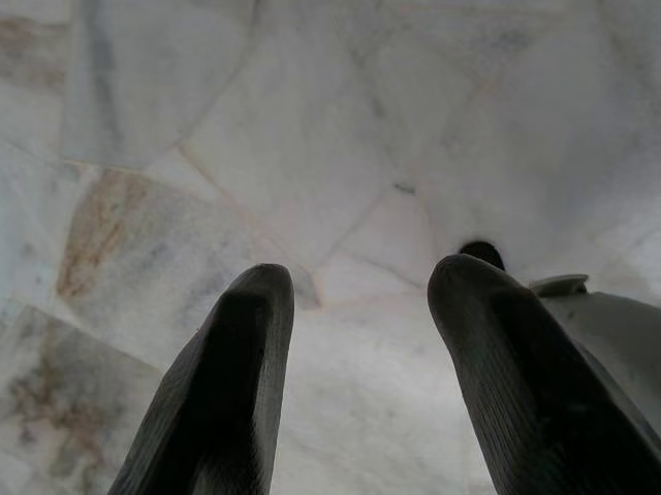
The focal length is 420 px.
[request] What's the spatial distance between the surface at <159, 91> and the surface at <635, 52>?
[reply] 75.7 centimeters
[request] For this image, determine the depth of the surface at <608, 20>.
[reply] 60.0 centimeters
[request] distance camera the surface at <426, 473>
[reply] 69.9 centimeters
